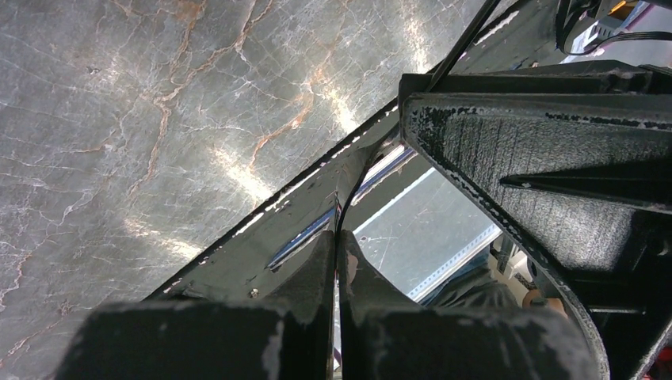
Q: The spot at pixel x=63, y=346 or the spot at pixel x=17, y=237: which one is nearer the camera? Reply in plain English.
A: Closer: the spot at pixel x=17, y=237
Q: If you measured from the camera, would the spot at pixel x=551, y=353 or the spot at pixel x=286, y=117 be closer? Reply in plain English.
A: It looks like the spot at pixel x=551, y=353 is nearer.
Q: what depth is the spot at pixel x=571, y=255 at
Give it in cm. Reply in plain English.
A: Somewhere near 11 cm.
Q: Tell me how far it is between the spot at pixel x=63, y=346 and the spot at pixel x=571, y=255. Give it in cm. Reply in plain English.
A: Looks like 32 cm.
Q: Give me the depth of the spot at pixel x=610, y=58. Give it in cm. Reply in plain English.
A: Roughly 44 cm from the viewpoint.
